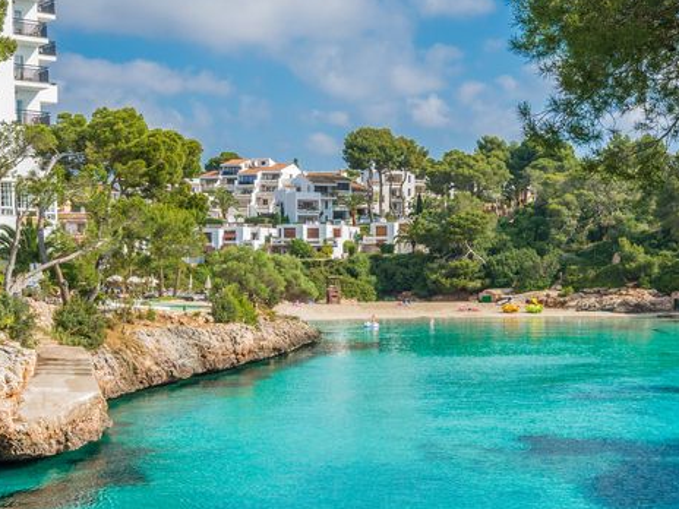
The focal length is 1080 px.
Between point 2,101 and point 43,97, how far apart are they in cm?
393

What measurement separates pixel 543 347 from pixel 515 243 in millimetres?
30106

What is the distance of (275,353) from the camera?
40.4 metres

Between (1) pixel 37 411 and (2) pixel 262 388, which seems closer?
(1) pixel 37 411

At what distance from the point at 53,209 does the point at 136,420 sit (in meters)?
20.7

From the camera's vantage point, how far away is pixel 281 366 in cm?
3742

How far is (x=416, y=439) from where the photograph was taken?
76.1ft

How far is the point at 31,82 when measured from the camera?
143ft

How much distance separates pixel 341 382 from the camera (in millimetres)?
33165

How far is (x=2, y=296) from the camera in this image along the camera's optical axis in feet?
83.8

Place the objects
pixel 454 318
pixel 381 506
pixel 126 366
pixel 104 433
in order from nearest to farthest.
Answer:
pixel 381 506 → pixel 104 433 → pixel 126 366 → pixel 454 318

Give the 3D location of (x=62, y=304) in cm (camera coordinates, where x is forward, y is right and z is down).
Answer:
(3211, -804, 156)

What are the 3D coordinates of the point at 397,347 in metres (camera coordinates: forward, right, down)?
(45.55, 2.50, 4.02)

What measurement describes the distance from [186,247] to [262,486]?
64.2 ft

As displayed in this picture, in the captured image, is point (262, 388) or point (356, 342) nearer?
point (262, 388)

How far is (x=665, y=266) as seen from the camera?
6541 cm

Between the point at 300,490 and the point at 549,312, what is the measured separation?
47.5 metres

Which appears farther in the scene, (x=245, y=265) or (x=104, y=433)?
(x=245, y=265)

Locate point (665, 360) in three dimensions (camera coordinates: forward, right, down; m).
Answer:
(38.61, 12.00, 3.92)

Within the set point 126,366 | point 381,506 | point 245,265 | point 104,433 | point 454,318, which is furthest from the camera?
point 454,318

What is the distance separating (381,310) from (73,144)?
3172 centimetres

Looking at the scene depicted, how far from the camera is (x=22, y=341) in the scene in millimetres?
24878

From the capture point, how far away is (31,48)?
1758 inches
